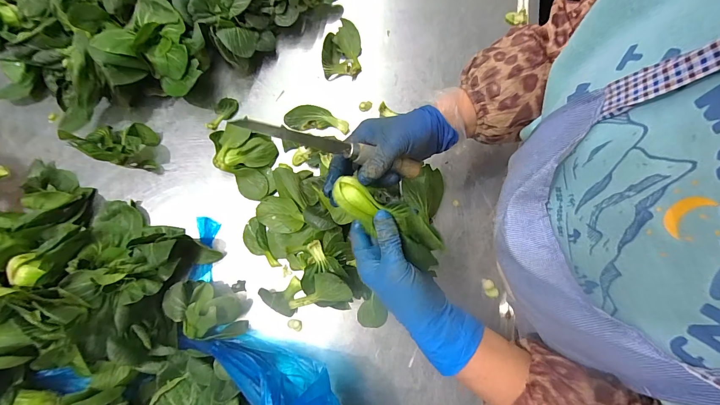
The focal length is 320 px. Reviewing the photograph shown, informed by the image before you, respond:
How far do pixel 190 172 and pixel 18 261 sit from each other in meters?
0.219

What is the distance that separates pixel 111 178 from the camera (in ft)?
1.636

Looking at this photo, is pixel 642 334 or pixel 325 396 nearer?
pixel 642 334

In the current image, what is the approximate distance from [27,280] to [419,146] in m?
0.491

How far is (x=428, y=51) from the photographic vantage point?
0.539 metres

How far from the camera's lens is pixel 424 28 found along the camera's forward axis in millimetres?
547

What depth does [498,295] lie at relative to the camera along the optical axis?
17.73 inches

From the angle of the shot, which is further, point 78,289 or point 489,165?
point 489,165

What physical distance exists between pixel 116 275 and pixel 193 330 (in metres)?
0.117

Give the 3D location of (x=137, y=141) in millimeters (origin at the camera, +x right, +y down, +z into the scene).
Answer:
(-334, -92, 485)

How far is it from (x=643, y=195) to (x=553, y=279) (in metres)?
0.077

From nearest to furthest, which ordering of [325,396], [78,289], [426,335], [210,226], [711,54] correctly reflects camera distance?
[711,54] → [426,335] → [325,396] → [78,289] → [210,226]

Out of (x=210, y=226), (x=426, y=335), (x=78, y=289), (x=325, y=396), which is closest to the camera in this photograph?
(x=426, y=335)

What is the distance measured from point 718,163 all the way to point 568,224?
9.1 centimetres

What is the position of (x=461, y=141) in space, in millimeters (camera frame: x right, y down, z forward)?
(112, -67, 357)

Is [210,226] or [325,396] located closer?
[325,396]

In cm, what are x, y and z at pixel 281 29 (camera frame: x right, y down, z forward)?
(-13.0, -28.5, 53.4)

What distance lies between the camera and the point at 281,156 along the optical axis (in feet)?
1.681

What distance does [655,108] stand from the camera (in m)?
0.197

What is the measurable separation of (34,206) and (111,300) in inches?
6.67

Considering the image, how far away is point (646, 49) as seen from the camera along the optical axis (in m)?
0.207

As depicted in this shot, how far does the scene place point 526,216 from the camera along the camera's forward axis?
264mm

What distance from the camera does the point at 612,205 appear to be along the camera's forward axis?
0.207 meters
